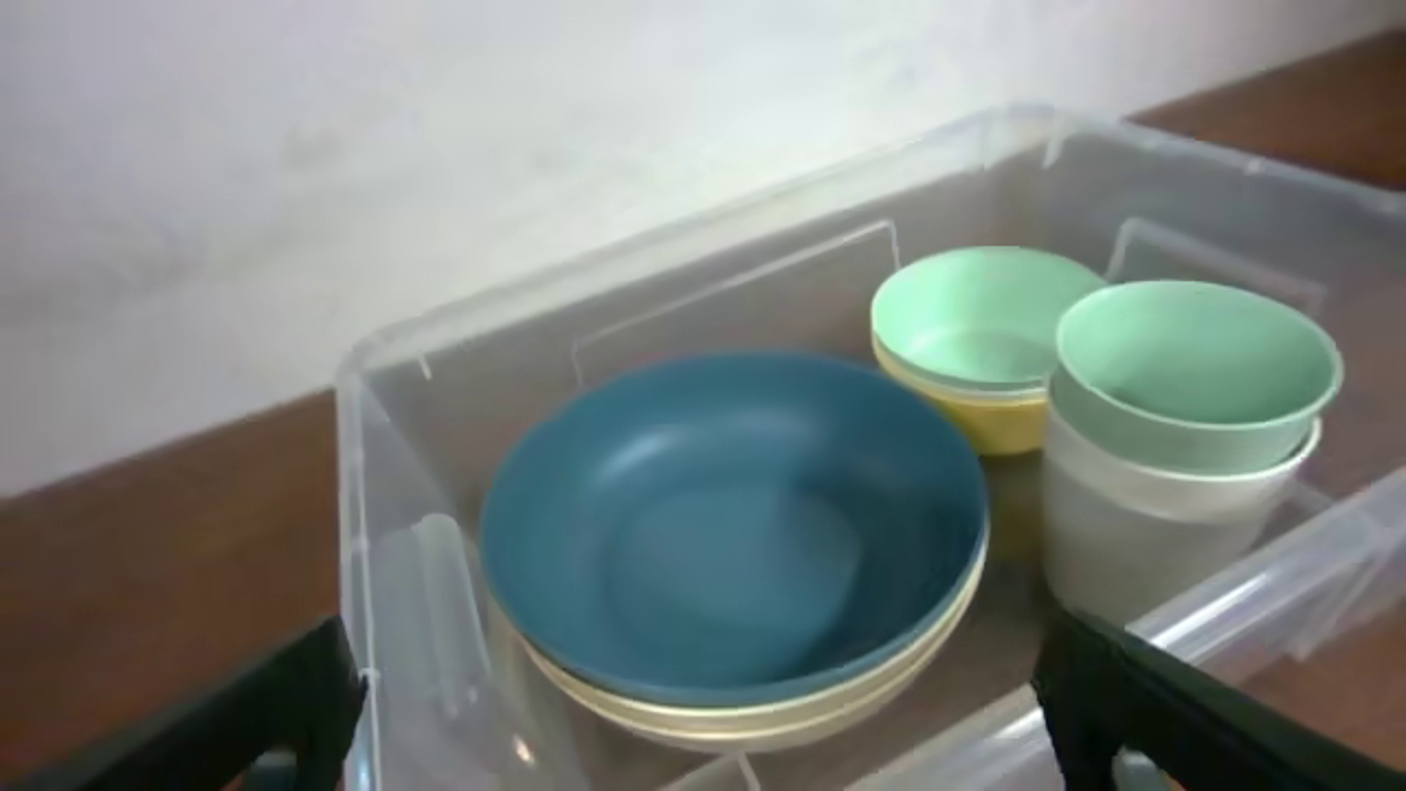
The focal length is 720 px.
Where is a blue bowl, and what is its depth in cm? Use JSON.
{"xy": [734, 524], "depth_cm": 34.2}
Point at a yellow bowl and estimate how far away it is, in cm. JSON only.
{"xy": [998, 420], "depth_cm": 33.6}
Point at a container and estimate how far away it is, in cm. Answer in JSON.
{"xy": [1150, 205], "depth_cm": 35.1}
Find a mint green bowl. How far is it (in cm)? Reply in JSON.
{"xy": [1198, 374], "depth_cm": 25.2}
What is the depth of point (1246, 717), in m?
0.064
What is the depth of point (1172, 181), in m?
0.339
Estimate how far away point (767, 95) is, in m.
0.562
